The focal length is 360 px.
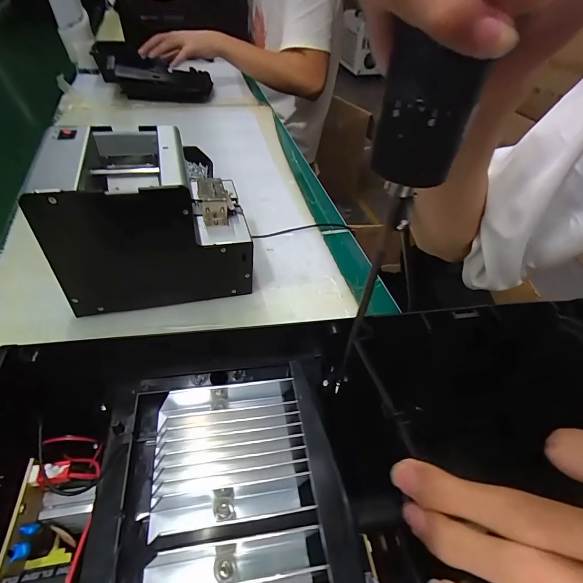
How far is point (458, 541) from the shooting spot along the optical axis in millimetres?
134

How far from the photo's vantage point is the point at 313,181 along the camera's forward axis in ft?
2.006

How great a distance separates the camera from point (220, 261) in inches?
14.30

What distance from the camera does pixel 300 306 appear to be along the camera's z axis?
1.308 feet

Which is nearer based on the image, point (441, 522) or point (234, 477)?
point (441, 522)

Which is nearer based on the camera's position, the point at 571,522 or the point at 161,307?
the point at 571,522

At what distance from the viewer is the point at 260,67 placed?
2.807ft

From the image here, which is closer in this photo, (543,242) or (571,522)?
(571,522)

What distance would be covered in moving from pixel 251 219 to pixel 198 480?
41.3 cm

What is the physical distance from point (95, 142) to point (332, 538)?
391 mm

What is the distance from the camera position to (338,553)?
0.470 ft

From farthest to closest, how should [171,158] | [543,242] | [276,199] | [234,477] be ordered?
[276,199] > [171,158] > [543,242] > [234,477]

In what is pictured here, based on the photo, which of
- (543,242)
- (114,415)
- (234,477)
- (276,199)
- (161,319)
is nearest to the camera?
(234,477)

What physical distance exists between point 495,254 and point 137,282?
1.074 ft

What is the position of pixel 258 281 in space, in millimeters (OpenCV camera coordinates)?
(-39, -12, 417)

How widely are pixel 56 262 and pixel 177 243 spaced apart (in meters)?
0.102

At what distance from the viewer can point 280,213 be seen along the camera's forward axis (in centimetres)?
53.6

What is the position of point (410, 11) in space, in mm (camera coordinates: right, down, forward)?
(33, -79, 101)

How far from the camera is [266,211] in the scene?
0.540 m

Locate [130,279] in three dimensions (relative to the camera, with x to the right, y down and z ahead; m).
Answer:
(-0.155, -0.012, 0.346)

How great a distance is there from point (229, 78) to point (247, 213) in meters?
0.598

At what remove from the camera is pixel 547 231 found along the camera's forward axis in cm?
28.6

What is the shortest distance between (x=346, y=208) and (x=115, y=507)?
1866mm
